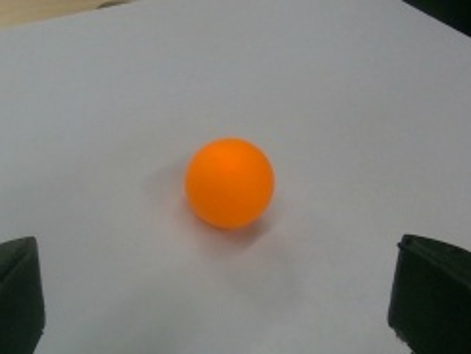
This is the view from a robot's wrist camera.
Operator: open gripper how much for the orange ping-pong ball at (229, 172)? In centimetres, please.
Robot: Best guess: 3.8cm.
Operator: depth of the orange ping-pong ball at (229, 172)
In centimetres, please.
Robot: Close to 17.3cm.
